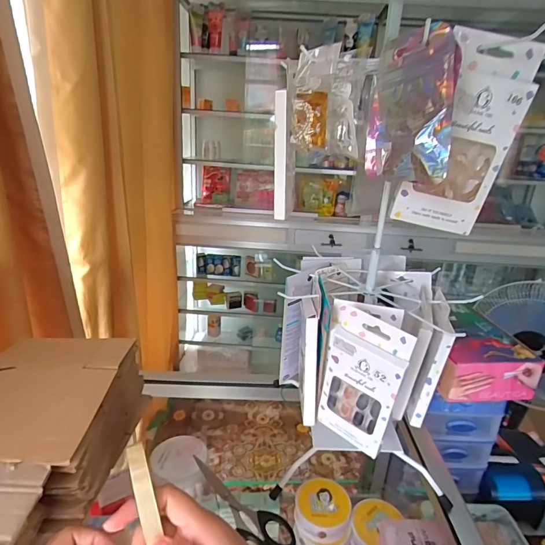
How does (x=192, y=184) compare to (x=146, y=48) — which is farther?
(x=192, y=184)

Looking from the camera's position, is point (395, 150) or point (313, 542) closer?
point (395, 150)

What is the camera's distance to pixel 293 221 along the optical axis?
1780 mm

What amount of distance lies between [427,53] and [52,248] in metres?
0.883

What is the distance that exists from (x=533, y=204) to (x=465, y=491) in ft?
6.535

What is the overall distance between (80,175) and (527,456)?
1.248 m

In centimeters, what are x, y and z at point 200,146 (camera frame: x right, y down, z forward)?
(-39.6, -69.1, 208.2)

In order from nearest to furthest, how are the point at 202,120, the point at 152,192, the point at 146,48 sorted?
the point at 146,48 < the point at 152,192 < the point at 202,120

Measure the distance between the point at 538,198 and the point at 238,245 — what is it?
5.461 feet

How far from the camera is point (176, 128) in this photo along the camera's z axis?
174.8 centimetres

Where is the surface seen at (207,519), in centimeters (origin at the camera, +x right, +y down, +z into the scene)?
(-4.7, 18.1, 27.7)

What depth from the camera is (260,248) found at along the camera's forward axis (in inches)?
73.34

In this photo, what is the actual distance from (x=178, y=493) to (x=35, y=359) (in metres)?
0.304

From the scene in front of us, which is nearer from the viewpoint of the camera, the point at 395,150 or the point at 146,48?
the point at 395,150

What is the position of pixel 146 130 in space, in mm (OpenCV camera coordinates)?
(-456, -515, 1373)

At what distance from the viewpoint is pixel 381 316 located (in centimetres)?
36.8

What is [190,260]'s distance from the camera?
2.162m

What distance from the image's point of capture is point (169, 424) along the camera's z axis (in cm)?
186.4

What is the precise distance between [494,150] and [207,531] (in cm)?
35.7

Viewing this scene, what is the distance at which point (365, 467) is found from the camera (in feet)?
2.296

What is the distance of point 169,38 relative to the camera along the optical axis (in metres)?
1.484

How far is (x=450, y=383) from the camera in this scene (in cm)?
54.0

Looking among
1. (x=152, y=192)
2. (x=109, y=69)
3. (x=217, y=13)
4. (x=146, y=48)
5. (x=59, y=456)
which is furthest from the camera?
(x=217, y=13)
